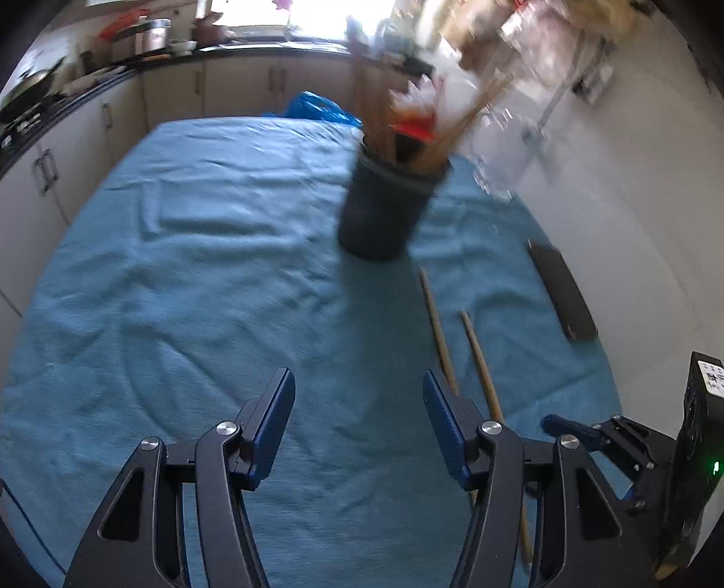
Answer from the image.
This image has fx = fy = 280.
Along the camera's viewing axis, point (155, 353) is 15.6 cm out.
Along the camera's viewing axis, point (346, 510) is 13.5 cm out.
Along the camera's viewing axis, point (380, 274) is 25.0 cm out.
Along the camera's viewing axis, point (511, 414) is 19.9 cm out.
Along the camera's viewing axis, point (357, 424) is 17.0 cm out.
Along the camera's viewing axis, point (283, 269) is 22.5 cm out.
